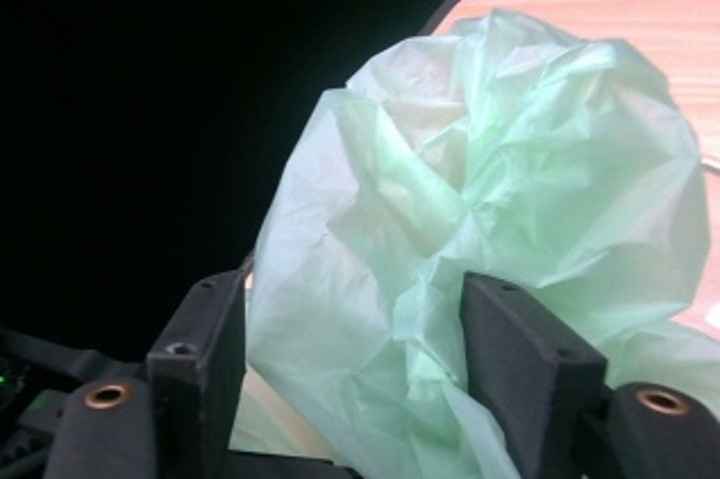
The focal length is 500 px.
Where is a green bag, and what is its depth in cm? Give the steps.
Pixel: (496, 157)
Edge pixels: (266, 381), (704, 216)
Size in pixels = √((704 − 266)² + (381 − 216)²) = 468 px
Physical size ≈ 9.7 cm
Depth = focal length × physical size / size in pixels = 500 × 9.7 / 468 = 10.4 cm
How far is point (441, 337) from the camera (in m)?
0.098
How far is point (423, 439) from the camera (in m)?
0.096
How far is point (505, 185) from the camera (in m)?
0.097
